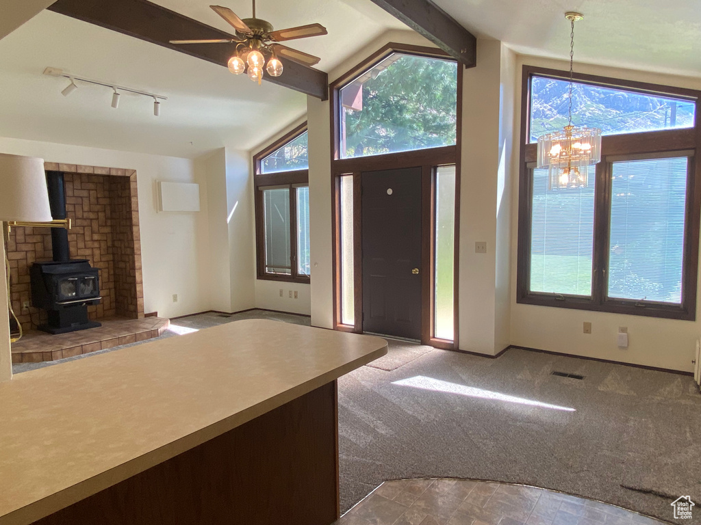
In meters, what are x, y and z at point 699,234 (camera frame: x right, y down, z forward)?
(2.91, -0.24, 3.72)

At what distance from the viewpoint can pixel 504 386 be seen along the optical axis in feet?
12.0

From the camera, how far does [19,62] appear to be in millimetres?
3695

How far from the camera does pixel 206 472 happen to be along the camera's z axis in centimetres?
146

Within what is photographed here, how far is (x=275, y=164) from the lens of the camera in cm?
659

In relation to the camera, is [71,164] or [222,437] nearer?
[222,437]

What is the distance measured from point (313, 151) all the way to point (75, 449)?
4911 mm

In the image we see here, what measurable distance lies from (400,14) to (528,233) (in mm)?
2450

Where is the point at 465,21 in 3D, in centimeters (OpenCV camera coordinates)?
(100, -209, 387)

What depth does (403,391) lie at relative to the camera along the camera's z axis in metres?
3.61

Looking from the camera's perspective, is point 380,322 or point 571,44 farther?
point 380,322

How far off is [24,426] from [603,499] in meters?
2.43

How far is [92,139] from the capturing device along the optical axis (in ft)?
17.0

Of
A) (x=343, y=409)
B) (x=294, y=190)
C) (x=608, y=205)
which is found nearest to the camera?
(x=343, y=409)

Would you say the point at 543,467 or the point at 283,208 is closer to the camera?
the point at 543,467

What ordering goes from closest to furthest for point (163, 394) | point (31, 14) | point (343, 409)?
point (163, 394)
point (31, 14)
point (343, 409)

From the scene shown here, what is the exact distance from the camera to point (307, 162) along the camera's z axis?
6129 mm

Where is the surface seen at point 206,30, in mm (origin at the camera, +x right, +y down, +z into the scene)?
(-1301, -2098, 4023)

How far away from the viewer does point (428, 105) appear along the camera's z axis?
187 inches

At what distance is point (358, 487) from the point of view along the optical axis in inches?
91.4

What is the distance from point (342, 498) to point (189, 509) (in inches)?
39.9

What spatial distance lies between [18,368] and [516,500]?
443cm

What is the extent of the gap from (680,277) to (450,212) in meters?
2.09
